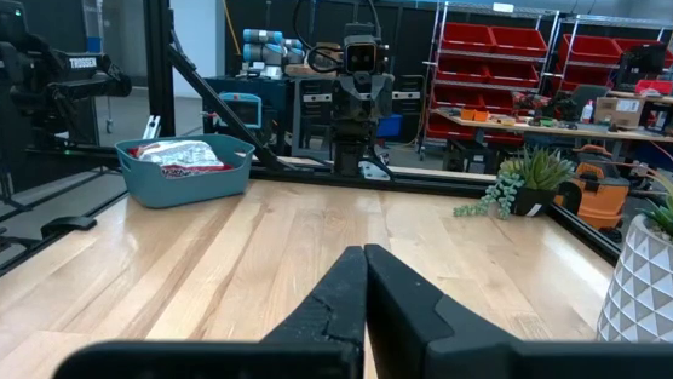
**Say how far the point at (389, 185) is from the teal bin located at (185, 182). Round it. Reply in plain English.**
Approximately 37 cm.

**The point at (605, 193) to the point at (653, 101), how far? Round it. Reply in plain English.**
About 120 cm, straight-line.

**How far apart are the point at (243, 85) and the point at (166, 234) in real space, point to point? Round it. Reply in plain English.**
I'd say 229 cm.

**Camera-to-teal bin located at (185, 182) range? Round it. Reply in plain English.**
I'd say 58 cm.

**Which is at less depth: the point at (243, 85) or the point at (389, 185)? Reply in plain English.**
The point at (389, 185) is closer to the camera.

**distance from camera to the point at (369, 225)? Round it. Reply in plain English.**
It's about 59 cm away.

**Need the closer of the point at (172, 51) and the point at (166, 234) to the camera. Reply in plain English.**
The point at (166, 234), it seems.

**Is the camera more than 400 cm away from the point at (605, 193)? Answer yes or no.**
no

